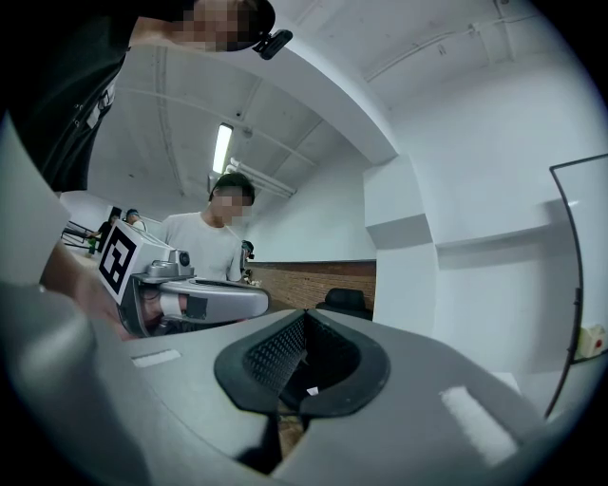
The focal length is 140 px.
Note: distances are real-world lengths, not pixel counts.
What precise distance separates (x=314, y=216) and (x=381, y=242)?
3.784 feet

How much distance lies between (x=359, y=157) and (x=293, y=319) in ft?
6.350

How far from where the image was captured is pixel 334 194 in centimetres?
177.1

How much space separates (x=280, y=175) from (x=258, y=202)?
1473mm

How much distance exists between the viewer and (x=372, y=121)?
701mm

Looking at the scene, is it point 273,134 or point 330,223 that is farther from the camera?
point 273,134

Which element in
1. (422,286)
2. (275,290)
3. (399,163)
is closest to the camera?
(422,286)

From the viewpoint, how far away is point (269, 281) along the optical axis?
118.66 inches

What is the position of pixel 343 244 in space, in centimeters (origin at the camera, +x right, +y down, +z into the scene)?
(38.1, 3.8, 143.6)

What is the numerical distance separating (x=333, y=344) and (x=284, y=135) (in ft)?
8.714

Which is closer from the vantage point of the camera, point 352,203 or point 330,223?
point 352,203

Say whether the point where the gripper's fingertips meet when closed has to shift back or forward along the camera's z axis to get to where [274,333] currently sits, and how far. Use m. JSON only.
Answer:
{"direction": "back", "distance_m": 0.039}

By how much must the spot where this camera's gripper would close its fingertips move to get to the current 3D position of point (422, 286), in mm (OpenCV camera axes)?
(713, 224, 603)

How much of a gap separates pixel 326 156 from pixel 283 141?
2.521 ft

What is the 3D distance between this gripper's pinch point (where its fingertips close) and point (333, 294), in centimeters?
124.4

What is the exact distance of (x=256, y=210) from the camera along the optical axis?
14.576 feet

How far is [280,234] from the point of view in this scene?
2784mm

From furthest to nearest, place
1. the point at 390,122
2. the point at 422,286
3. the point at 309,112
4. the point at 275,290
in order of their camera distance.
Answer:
the point at 275,290 → the point at 309,112 → the point at 390,122 → the point at 422,286

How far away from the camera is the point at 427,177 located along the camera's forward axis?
83.7 centimetres

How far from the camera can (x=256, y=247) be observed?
3.919 m

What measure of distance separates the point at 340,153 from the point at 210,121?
7.628 feet

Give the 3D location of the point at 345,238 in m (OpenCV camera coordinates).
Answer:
(0.402, -0.021, 1.438)

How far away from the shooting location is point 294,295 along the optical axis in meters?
2.140

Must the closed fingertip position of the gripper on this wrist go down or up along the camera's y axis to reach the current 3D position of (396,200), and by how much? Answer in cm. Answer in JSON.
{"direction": "up", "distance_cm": 31.8}

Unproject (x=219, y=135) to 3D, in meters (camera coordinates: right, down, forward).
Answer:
(-1.254, -1.537, 1.616)

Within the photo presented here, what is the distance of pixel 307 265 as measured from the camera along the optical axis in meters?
2.082

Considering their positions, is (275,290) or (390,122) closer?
(390,122)
